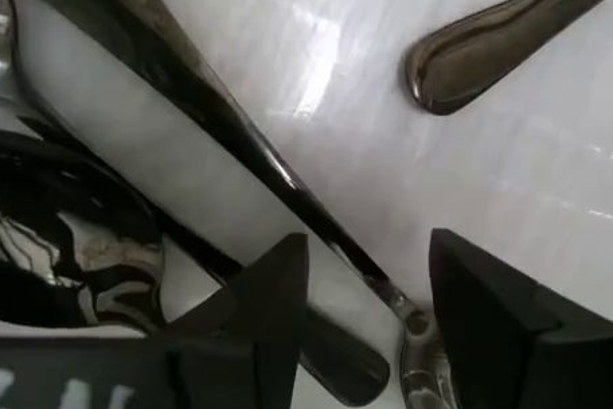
To aim the arm at the spoon bowl at (19, 236), jog it 0.061 m to the left and 0.021 m up.
Measured from the fingertips, the thin dark spoon handle at (221, 121) is 0.050 m away.
